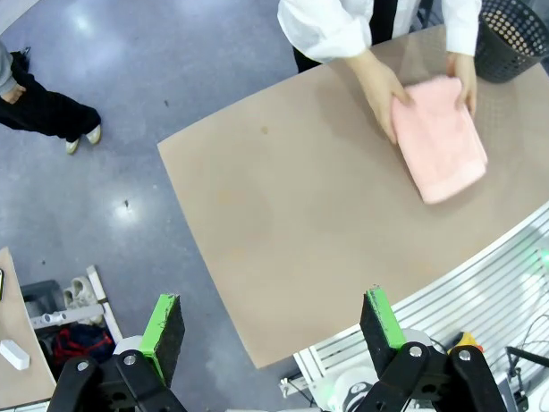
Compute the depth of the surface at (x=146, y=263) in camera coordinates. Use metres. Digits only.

1.642

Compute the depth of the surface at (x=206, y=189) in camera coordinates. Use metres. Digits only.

0.748

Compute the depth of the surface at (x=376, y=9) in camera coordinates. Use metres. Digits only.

0.668

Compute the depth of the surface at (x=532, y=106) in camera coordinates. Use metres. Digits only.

0.719

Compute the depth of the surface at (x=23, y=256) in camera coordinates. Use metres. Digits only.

1.702

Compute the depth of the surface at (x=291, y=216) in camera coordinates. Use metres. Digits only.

0.725

